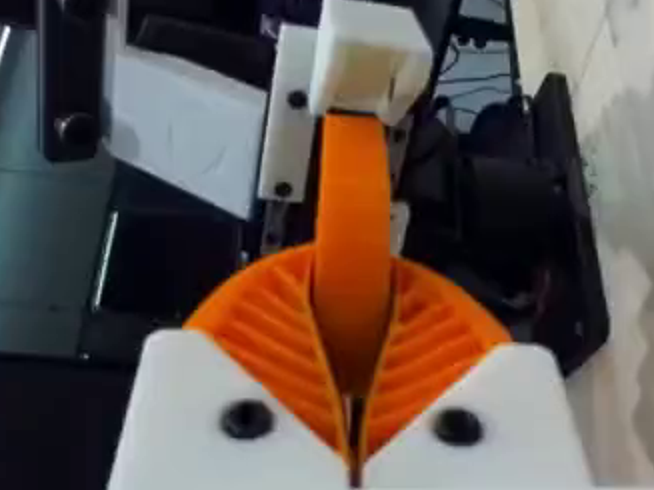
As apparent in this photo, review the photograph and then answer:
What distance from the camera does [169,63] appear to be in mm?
340

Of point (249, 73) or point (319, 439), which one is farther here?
point (249, 73)

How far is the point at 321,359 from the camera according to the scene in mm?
162

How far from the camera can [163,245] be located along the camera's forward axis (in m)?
3.170

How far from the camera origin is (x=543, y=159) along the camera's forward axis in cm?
47.9

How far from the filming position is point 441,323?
16.8 centimetres

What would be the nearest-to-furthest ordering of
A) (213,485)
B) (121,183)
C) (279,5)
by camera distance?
(213,485), (279,5), (121,183)

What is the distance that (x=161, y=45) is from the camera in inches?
13.92

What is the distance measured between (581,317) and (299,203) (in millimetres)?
190

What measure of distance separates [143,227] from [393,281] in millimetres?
3122

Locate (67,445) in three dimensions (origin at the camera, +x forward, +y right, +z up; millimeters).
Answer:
(1742, -609, -469)

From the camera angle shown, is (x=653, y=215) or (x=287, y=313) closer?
(x=287, y=313)

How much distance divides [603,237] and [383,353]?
29.2 cm

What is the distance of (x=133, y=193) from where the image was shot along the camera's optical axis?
3.241m

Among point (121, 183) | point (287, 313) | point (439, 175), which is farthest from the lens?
point (121, 183)

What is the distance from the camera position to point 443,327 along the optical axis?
167mm

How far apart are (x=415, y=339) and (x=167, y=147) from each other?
21.1 cm

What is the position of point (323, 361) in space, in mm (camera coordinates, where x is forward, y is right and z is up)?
(161, -1, -25)

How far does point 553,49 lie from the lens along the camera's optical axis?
0.519 m

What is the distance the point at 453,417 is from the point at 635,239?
0.281 metres

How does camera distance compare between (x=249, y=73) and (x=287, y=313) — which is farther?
(x=249, y=73)

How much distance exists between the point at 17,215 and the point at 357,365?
3.235 metres

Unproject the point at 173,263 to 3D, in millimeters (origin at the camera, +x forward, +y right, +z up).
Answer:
(3146, -659, -76)
